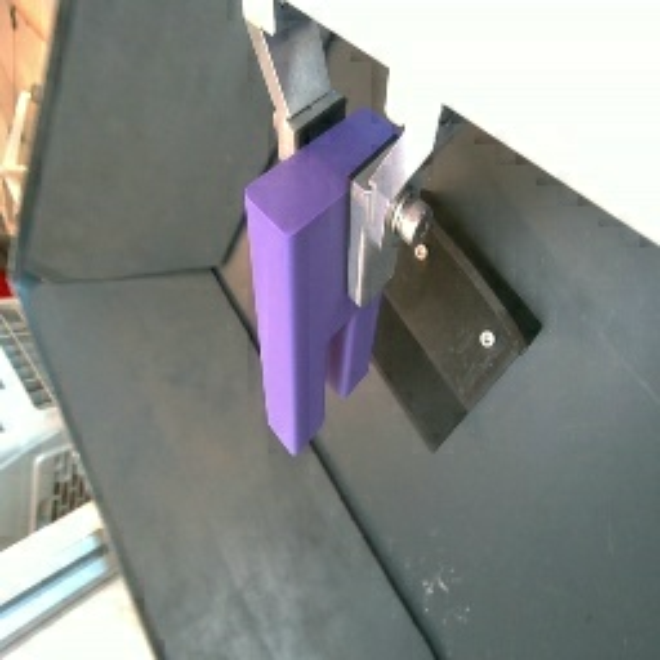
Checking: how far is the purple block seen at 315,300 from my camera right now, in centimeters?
13.1 cm
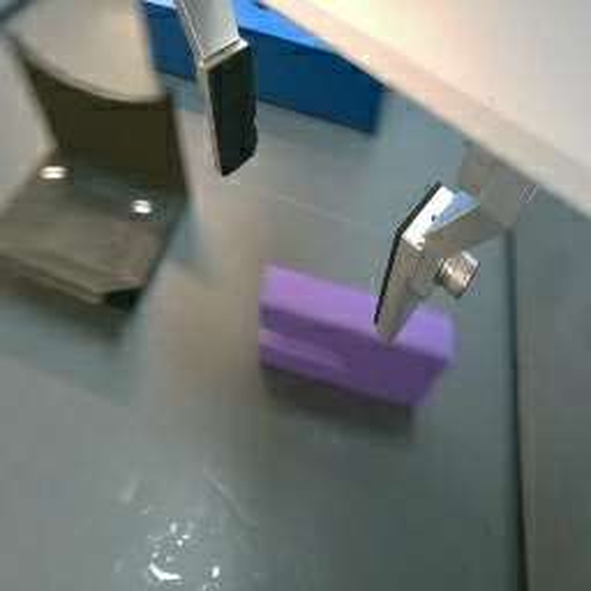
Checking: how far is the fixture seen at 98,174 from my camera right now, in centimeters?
28.0 cm
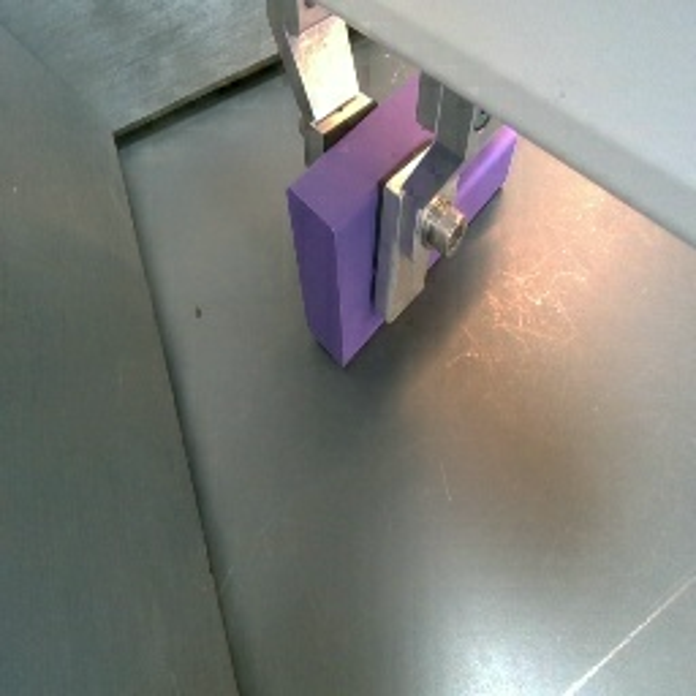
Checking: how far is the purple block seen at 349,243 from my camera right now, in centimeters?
12.1 cm
